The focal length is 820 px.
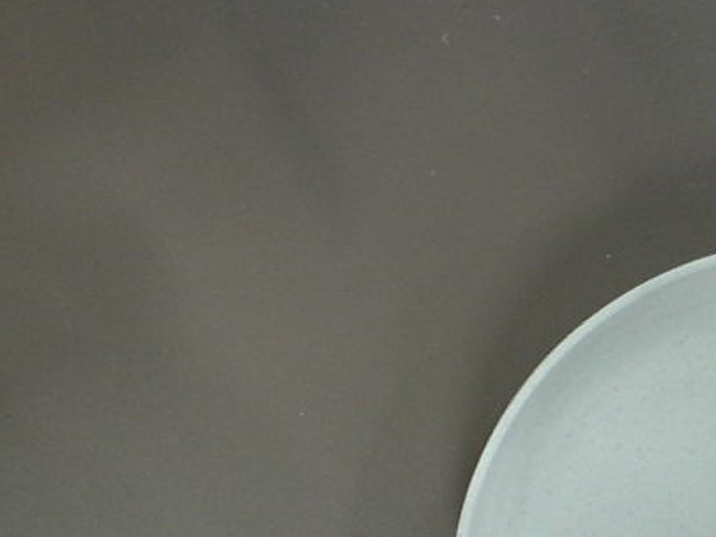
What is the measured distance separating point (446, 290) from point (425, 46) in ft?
0.250

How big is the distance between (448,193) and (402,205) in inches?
0.59

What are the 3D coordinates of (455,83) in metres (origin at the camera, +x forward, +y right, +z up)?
(0.255, 0.030, 0.057)

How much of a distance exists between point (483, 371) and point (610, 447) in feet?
0.148

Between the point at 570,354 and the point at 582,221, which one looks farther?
the point at 582,221

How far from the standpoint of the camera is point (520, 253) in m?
0.258

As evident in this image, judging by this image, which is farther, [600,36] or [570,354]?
[600,36]

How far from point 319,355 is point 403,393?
2.9 cm

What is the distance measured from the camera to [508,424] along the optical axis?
0.782ft

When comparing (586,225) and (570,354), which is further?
(586,225)

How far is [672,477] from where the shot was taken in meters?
0.257

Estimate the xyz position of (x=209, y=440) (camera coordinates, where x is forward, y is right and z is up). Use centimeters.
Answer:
(25.5, -4.6, -5.3)

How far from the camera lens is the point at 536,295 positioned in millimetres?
258

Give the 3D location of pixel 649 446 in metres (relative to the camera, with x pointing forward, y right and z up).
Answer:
(0.256, 0.090, -0.055)

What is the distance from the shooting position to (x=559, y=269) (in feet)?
0.848

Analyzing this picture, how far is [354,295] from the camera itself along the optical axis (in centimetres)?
25.5

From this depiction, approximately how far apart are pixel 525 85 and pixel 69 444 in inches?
7.05

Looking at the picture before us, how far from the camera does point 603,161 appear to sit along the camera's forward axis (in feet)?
0.846

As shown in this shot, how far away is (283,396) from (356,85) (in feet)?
0.324

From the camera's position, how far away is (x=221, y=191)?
25.2 centimetres

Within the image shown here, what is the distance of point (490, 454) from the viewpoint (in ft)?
0.791
